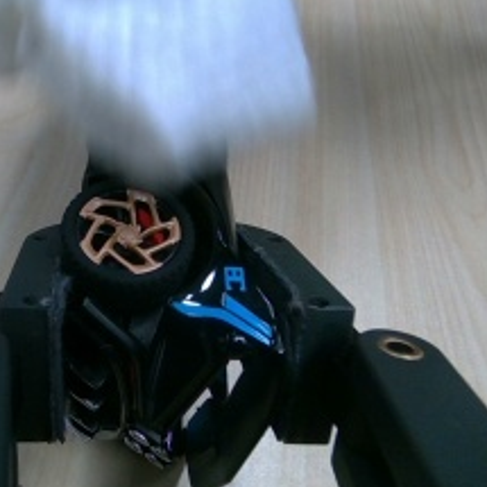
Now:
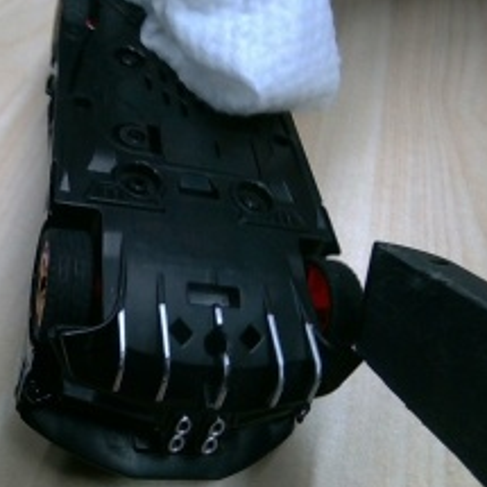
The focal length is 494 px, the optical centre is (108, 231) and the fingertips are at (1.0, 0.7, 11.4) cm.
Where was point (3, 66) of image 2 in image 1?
[6, 143]
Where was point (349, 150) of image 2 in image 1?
[353, 219]
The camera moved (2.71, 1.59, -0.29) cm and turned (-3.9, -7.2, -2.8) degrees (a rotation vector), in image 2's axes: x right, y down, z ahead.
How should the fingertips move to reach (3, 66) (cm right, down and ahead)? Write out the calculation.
In image 1: (6, 143)
Lens distortion: small
Corrected for the turn = (6, 143) rotated by (3.9, 7.2, 2.8) degrees = (74, 106)
Shift in x = 74 − 3 = 71 px
Pixels from centre = 74 − 108 = -34 px
Depth = (focal length × move right − pixels from centre × move ahead) / shift = (494 × 2.71 − (-34) × (-0.29)) / 71 = (1338.74 − 9.86) / 71 = 1328.88 / 71 = 18.7 cm
Right of the camera = (x − centre x) × depth / focal length = (3 − 108) × 18.7 / 494 = -4.0 cm
Down from the camera = (y − centre y) × depth / focal length = (66 − 231) × 18.7 / 494 = -6.2 cm
Offset = (right, down, depth) − fingertips = (-4.0, -6.2, 18.7) − (1.0, 0.7, 11.4) = (-5.0, -6.9, 7.3) cm
If I closed now, would that point be between the fingertips? no
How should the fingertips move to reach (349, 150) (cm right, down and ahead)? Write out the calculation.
In image 1: (353, 219)
Lens distortion: small
Corrected for the turn = (353, 219) rotated by (3.9, 7.2, 2.8) degrees = (438, 198)
Shift in x = 438 − 349 = 89 px
Pixels from centre = 438 − 108 = 330 px
Depth = (focal length × move right − pixels from centre × move ahead) / shift = (494 × 2.71 − 330 × (-0.29)) / 89 = (1338.74 − (-95.7)) / 89 = 1434.44 / 89 = 16.1 cm
Right of the camera = (x − centre x) × depth / focal length = (349 − 108) × 16.1 / 494 = 7.9 cm
Down from the camera = (y − centre y) × depth / focal length = (150 − 231) × 16.1 / 494 = -2.6 cm
Offset = (right, down, depth) − fingertips = (7.9, -2.6, 16.1) − (1.0, 0.7, 11.4) = (6.9, -3.3, 4.7) cm
If I closed now, would that point be between the fingertips? no
